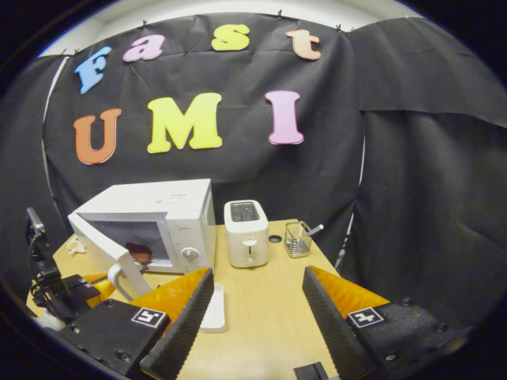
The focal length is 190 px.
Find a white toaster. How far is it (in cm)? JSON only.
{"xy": [246, 221], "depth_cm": 53.5}
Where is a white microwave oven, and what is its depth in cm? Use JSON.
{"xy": [154, 215], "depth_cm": 40.4}
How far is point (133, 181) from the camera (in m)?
0.792
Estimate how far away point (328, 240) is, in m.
1.063
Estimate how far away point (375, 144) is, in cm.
74.7
